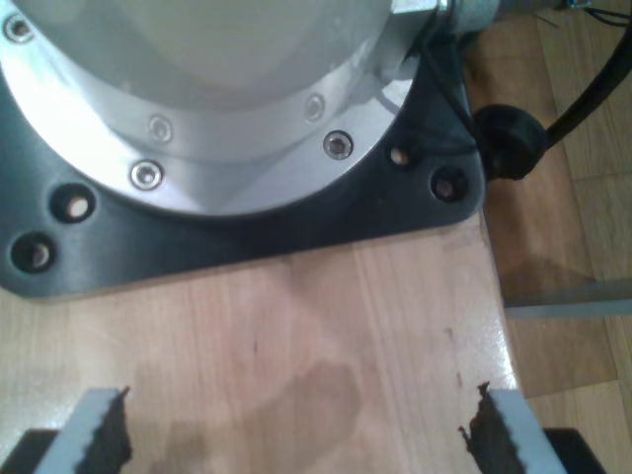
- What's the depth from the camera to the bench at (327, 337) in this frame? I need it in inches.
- The camera is 7.1 inches from the bench at (327, 337).
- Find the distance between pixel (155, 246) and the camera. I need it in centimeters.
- 17.2 centimeters, roughly.
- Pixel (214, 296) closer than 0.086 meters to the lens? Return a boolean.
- False
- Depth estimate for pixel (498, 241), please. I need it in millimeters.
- Looks like 988 millimeters.
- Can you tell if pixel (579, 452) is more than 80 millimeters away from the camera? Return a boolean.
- True
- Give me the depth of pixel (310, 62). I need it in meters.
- Looks like 0.091 meters.
